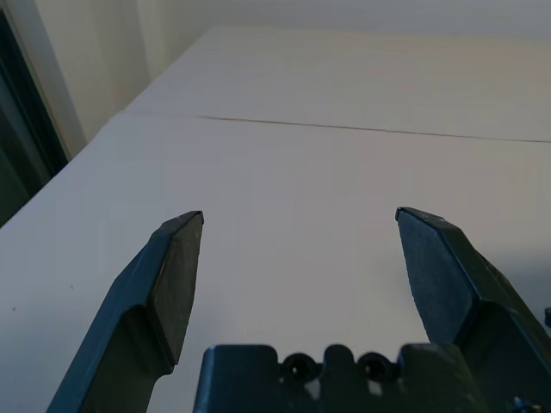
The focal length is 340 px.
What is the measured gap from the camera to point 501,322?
0.237ft

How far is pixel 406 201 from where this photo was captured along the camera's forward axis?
0.323m

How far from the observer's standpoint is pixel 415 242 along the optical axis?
10.7cm

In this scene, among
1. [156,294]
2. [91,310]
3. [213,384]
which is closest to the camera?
[213,384]

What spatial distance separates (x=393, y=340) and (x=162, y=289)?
6.93 inches

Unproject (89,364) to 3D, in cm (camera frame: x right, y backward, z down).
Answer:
(-3.5, -6.4, 3.0)

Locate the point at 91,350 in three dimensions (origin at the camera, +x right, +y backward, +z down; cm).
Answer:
(-3.6, -6.6, 2.8)

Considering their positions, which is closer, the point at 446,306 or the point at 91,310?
the point at 446,306

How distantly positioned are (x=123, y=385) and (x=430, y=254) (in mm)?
84

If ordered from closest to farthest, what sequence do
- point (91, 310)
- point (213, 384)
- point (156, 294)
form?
1. point (213, 384)
2. point (156, 294)
3. point (91, 310)

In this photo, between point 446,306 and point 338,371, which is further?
point 446,306

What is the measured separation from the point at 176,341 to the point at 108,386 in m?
0.026

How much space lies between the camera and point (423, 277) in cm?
10.0

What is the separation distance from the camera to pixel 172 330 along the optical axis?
0.089m

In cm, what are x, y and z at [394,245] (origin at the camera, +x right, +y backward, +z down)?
(9.7, -27.7, 3.0)

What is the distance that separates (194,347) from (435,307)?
159mm

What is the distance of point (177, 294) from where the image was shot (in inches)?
3.72

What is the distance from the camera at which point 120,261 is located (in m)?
0.260

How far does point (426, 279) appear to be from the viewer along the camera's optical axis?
0.099 metres

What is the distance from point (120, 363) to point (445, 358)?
0.064 m

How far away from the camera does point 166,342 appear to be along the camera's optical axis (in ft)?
0.277

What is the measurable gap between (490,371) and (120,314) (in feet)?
0.270
